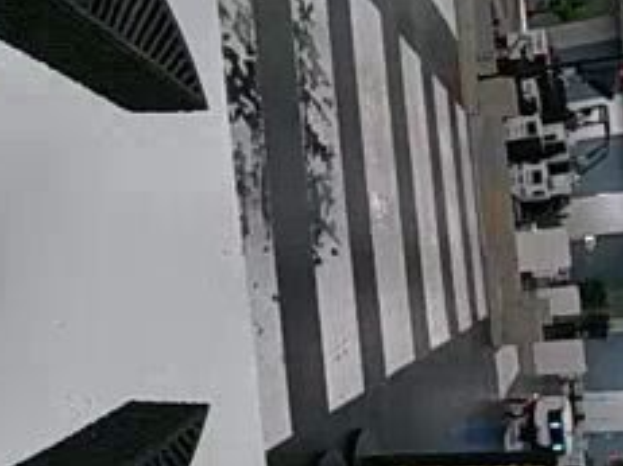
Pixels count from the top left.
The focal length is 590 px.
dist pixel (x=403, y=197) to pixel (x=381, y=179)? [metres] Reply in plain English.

0.39 m

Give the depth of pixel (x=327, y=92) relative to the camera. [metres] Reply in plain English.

Roughly 2.86 m from the viewpoint.

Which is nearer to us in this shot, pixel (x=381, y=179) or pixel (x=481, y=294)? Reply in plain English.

Looks like pixel (x=381, y=179).

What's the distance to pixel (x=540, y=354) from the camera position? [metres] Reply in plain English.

It's 10.29 m away.

